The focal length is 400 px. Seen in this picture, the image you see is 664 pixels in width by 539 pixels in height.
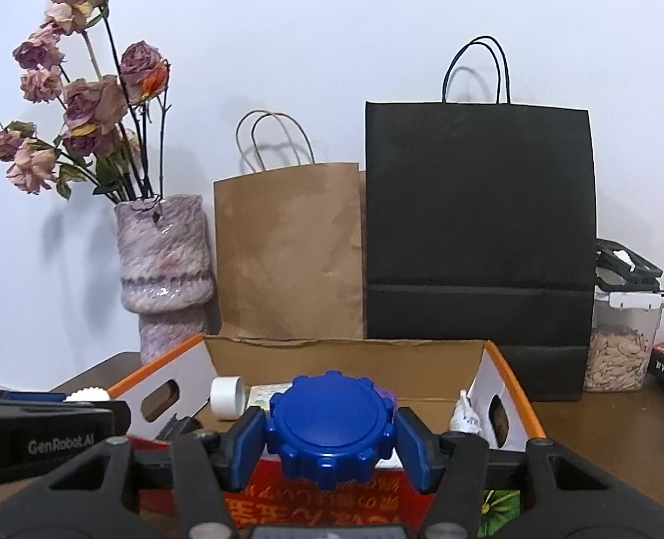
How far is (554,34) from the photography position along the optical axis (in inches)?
17.25

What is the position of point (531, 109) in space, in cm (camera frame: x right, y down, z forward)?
(21.3, -17.9, 37.2)

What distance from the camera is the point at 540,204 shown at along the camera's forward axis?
380 millimetres

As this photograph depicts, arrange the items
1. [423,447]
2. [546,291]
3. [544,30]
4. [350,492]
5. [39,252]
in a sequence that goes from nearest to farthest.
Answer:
[423,447] < [350,492] < [546,291] < [544,30] < [39,252]

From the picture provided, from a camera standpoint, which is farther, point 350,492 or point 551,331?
point 551,331

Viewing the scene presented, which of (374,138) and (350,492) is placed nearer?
(350,492)

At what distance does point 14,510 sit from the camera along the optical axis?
0.043 m

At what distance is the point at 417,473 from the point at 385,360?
1.078 feet

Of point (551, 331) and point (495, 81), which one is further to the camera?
point (495, 81)

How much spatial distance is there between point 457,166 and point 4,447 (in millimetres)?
426

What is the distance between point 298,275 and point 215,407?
7.47 inches

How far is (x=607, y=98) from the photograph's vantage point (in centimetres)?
43.5

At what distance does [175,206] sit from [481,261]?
0.371 meters

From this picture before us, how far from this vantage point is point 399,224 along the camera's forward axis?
419 millimetres

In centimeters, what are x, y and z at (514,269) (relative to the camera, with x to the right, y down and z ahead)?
(19.2, -0.4, 39.4)

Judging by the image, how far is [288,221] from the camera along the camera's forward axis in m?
0.493

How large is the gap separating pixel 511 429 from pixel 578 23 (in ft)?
1.854

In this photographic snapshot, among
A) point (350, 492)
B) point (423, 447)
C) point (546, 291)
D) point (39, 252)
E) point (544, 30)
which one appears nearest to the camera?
point (423, 447)

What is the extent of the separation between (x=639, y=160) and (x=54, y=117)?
102.5 cm

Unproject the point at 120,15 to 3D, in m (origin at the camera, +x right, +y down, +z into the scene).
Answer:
(-0.391, -0.497, 0.570)

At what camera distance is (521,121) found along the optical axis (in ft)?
1.238

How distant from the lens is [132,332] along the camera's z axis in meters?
0.651

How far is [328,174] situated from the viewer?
1.576 ft
